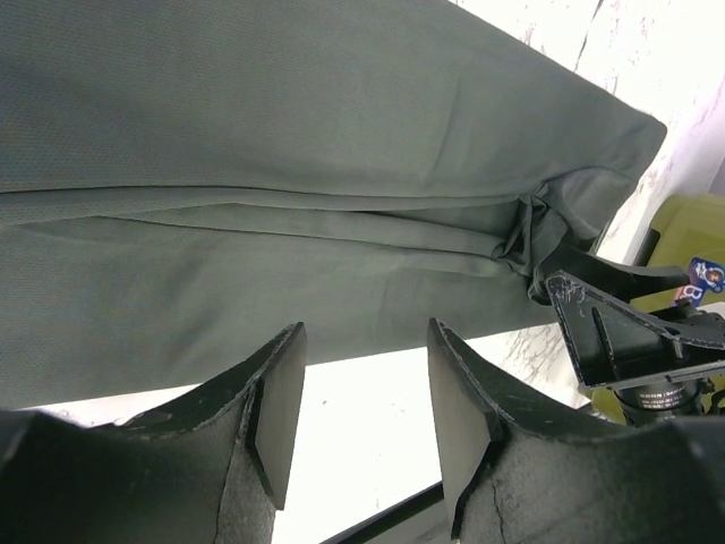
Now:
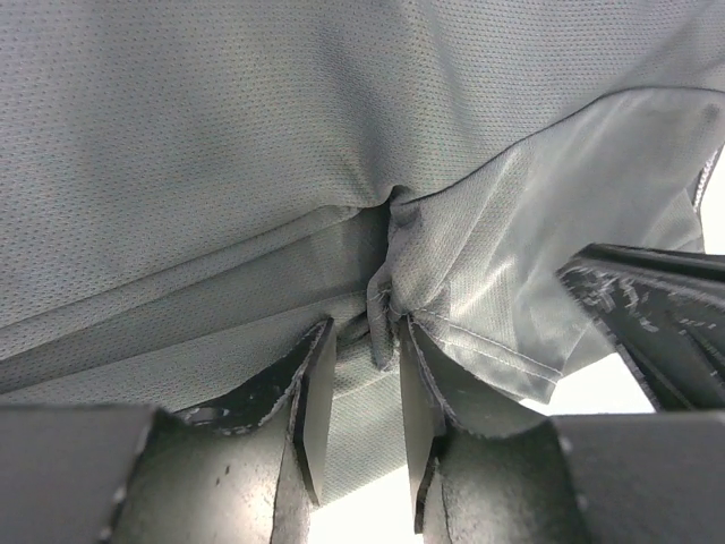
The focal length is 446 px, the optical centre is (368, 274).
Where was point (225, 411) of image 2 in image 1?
on the gripper
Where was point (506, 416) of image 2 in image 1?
on the gripper
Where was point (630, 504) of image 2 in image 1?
on the gripper
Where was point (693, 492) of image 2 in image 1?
on the gripper
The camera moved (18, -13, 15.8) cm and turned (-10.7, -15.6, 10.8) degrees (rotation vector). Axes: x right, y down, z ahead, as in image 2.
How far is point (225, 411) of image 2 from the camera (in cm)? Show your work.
In image 1: it moves with the camera, so can't triangulate
Estimated depth ≈ 7.5 cm
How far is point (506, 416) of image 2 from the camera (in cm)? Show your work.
In image 1: it moves with the camera, so can't triangulate
Estimated depth ≈ 7.2 cm
